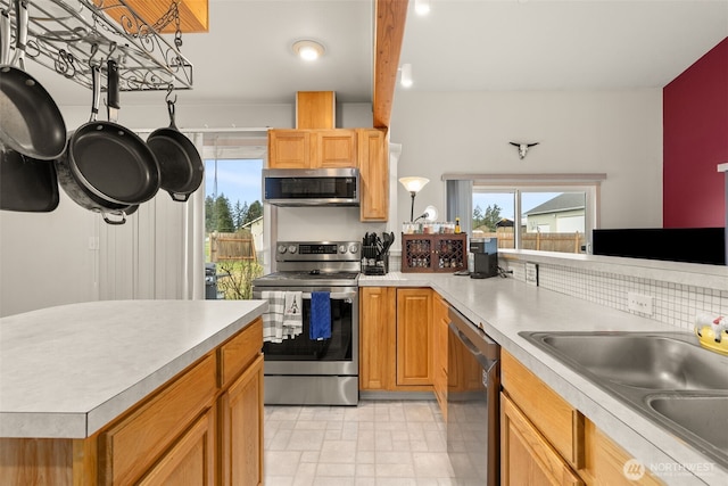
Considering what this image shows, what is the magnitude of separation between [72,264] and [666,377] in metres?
4.67

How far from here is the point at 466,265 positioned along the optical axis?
119 inches

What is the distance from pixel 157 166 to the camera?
4.30ft

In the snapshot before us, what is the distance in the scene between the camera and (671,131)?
3750 mm

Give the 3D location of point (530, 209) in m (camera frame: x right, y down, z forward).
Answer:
(1.91, -0.38, 4.09)

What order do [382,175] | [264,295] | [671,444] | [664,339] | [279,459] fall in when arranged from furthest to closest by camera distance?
[382,175], [264,295], [279,459], [664,339], [671,444]

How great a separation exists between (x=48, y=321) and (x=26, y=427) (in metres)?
0.76

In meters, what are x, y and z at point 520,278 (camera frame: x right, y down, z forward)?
(1.01, 0.23, 2.29)

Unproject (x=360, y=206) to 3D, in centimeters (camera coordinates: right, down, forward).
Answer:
(-4, -34, 332)

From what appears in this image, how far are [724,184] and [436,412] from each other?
11.1 feet

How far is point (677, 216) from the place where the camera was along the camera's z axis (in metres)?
3.70

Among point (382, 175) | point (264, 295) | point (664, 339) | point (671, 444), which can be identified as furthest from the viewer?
point (382, 175)

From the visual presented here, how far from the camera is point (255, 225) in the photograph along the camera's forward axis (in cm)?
371

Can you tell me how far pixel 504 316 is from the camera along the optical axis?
130cm

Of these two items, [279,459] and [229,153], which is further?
[229,153]

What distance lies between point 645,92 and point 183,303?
486cm

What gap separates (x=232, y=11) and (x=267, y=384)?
255 centimetres

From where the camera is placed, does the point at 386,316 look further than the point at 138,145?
Yes

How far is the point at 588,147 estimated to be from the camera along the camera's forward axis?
12.7 ft

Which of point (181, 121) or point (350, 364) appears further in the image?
point (181, 121)

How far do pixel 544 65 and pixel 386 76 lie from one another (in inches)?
85.1

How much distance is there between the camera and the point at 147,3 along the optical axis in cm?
130

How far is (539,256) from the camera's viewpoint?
1997mm
